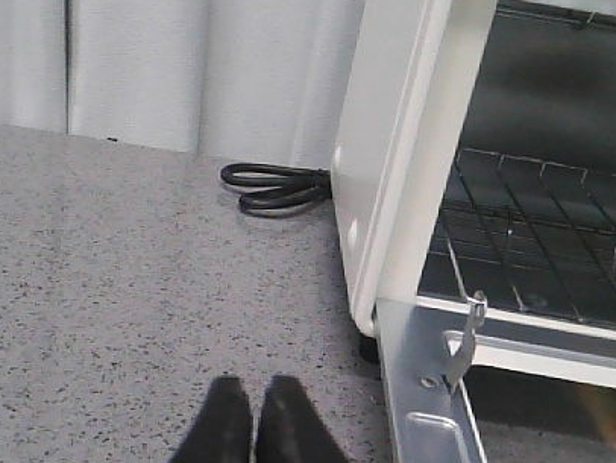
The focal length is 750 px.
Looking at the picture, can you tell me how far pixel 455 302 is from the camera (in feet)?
1.159

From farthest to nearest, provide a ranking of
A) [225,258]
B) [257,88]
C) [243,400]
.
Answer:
[257,88]
[225,258]
[243,400]

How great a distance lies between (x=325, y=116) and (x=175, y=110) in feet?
0.399

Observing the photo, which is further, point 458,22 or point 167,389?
point 167,389

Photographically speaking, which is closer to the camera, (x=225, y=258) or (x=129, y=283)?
(x=129, y=283)

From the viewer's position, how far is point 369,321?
13.47 inches

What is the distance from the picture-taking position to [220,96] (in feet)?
1.980

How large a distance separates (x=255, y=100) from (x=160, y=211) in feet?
0.501

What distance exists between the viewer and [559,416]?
35.7cm

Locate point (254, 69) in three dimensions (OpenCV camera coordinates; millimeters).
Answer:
(-43, -130, 594)

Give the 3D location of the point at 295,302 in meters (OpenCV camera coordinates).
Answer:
(-0.007, 0.040, 0.415)

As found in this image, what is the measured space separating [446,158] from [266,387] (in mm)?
226

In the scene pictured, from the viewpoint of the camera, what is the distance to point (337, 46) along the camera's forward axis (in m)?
0.580

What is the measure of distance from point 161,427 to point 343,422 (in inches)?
3.09

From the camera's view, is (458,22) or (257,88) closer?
(458,22)

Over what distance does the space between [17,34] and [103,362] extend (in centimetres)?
33.9

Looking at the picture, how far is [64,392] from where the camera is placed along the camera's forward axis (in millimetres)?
313

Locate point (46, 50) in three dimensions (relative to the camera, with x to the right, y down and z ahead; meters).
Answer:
(-0.204, -0.141, 0.570)

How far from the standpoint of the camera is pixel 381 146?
341mm

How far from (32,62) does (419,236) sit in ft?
1.259

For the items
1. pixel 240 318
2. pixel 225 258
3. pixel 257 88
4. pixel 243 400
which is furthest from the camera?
pixel 257 88

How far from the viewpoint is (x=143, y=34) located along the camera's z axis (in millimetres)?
570

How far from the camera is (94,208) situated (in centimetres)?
48.4
